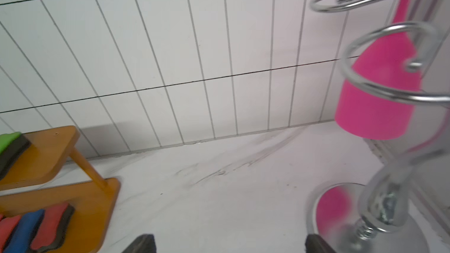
The blue eraser at (18, 251): still ahead of the fingertips after they advance 30 centimeters in the direction they face? (Y/N)
N
Say whether the arm needs to shift left or right to align with the green eraser at (10, 143).
left
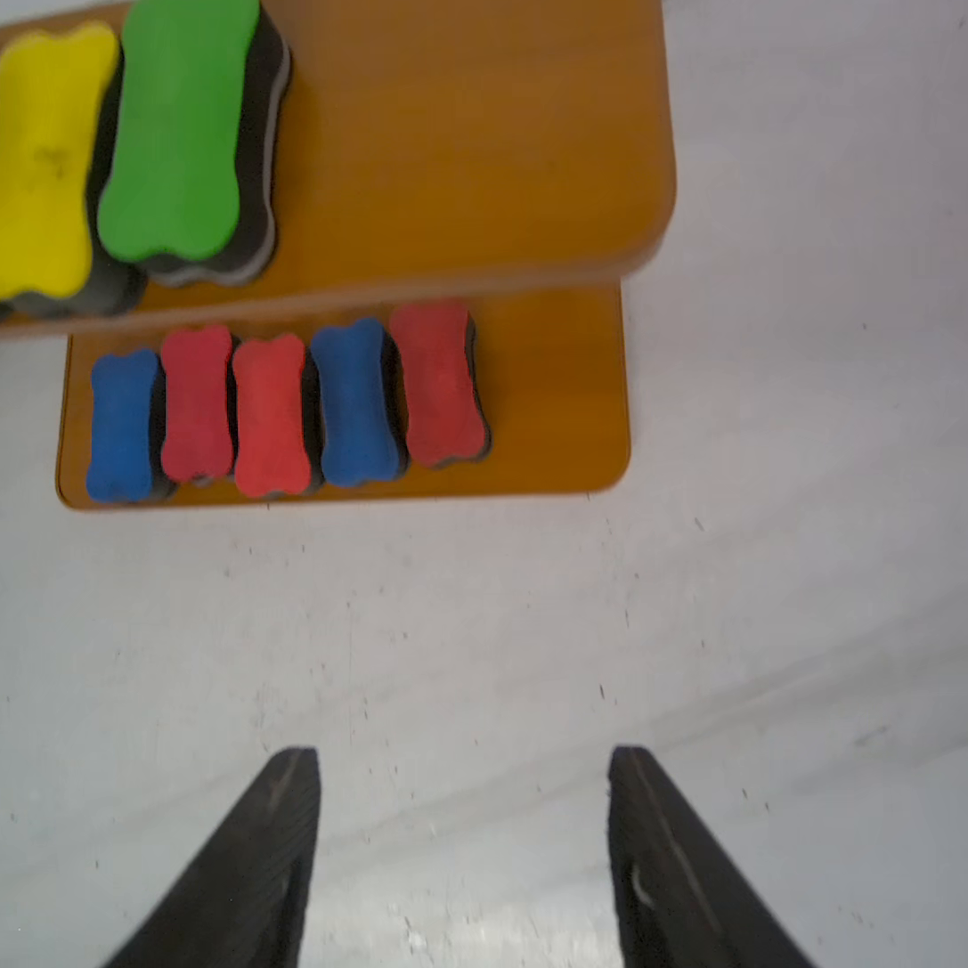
The blue eraser at (350, 352): still ahead of the fingertips after they advance 10 centimeters in the direction they face? (Y/N)
Y
Say whether the arm needs to shift left or right to align with the green eraser at (183, 210).
left
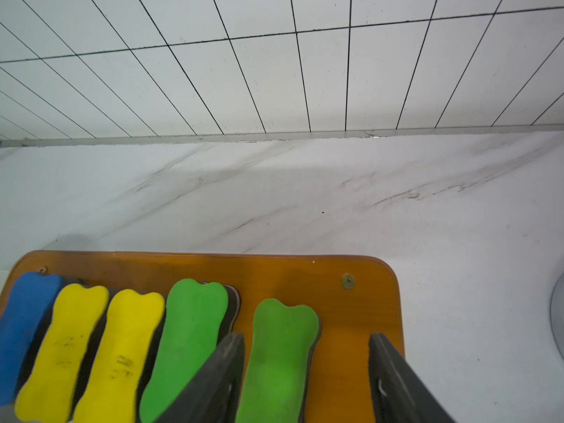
The green eraser at (202, 306): still ahead of the fingertips after they advance 2 centimeters in the direction they face? (Y/N)
Y
Say whether the arm needs to shift left or right to align with the green eraser at (202, 306).
left
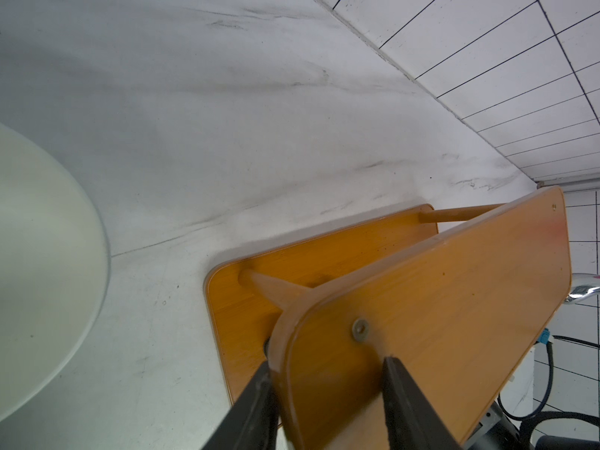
The plain white bowl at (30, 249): still ahead of the fingertips after they advance 11 centimeters in the direction they face? (Y/N)
N
Say whether the arm needs to shift left or right to align with the plain white bowl.
left
